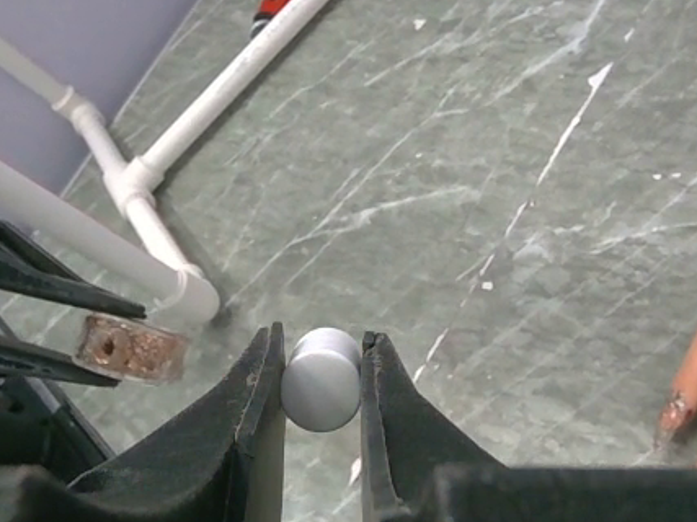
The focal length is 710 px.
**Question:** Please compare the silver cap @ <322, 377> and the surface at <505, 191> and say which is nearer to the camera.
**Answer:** The silver cap @ <322, 377>

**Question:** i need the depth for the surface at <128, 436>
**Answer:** 22.4 in

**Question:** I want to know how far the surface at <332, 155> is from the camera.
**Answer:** 22.9 in

